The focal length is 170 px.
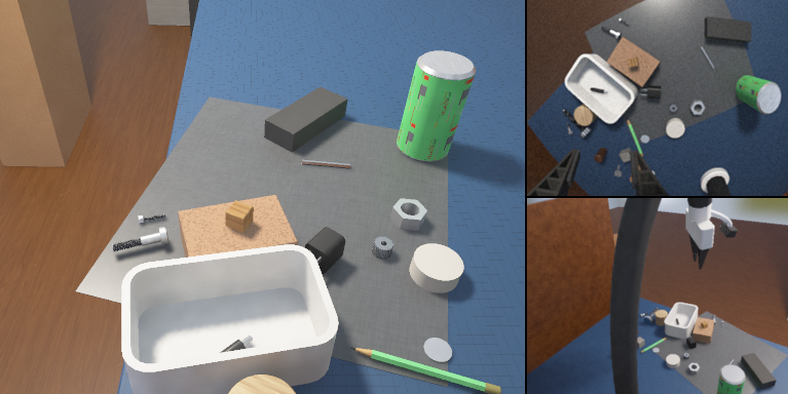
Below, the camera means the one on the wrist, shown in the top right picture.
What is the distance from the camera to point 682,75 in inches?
16.69

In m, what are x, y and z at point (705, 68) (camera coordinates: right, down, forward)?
(0.122, -0.069, 0.419)

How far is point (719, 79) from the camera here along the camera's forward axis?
16.70 inches

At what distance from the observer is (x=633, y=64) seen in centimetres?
36.3

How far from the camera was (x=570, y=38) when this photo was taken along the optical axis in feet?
3.596

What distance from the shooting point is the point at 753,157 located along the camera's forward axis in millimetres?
476

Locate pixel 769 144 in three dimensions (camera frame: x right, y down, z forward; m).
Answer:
(0.360, 0.147, 0.465)

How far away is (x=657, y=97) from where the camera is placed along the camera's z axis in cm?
40.8

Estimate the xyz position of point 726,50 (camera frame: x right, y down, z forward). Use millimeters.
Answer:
(179, -113, 406)

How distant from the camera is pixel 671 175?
0.495 meters

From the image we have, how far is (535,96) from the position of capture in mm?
1215

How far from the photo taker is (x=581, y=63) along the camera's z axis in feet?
1.276
